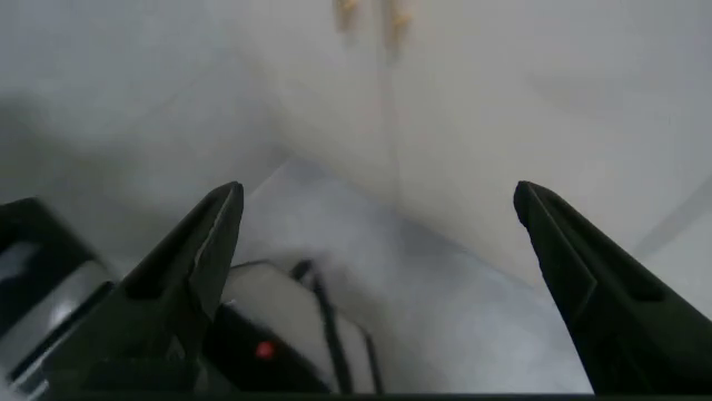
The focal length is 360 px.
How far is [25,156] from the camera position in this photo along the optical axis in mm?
630

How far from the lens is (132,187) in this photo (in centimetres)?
81.2

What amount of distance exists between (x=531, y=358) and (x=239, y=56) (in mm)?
874

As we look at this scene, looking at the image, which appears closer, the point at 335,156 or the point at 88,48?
the point at 88,48

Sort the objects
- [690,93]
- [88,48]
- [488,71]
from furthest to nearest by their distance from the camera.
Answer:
1. [88,48]
2. [488,71]
3. [690,93]

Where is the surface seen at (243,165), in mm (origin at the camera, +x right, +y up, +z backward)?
(-323, 95, -1045)

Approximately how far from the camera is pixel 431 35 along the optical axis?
0.450 meters

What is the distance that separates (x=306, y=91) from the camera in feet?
2.428

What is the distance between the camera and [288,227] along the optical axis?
973 millimetres

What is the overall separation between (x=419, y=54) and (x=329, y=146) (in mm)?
421

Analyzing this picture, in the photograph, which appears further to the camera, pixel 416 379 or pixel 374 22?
pixel 416 379

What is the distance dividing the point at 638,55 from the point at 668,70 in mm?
28

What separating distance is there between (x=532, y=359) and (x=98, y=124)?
3.133 ft

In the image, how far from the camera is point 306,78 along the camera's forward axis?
2.289ft

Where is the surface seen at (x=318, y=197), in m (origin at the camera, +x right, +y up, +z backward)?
(-0.102, 0.002, -1.007)

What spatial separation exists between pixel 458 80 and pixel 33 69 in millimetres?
664

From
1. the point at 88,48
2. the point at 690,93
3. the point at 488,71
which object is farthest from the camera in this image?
the point at 88,48

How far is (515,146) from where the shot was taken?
51.2 cm

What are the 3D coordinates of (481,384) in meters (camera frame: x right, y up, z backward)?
(0.244, -0.363, -0.704)

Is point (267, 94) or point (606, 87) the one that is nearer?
point (606, 87)

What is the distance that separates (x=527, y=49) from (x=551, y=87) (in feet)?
0.176

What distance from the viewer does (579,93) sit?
394 mm

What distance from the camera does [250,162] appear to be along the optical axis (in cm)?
106.1
